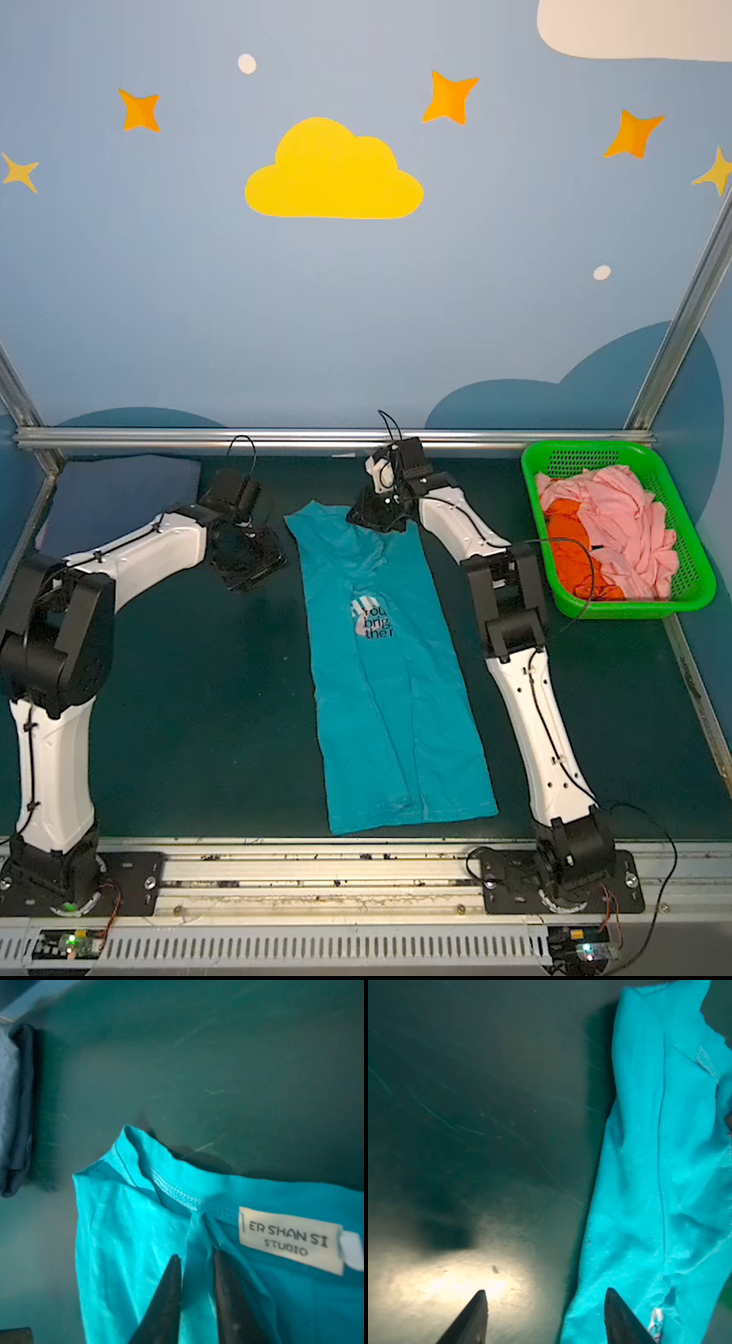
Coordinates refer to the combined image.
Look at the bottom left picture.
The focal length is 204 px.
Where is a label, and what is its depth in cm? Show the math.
Location: (290, 1240)
Endpoints: (286, 1258), (298, 1216)
Apparent size = √((298 − 286)² + (1258 − 1216)²) = 44 px
Real size ≈ 1.6 cm
Distance = focal length × real size ÷ apparent size = 204 × 1.6 ÷ 44 = 7.4 cm
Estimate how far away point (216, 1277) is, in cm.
7.8
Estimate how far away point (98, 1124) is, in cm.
17.8
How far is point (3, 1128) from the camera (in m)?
0.243
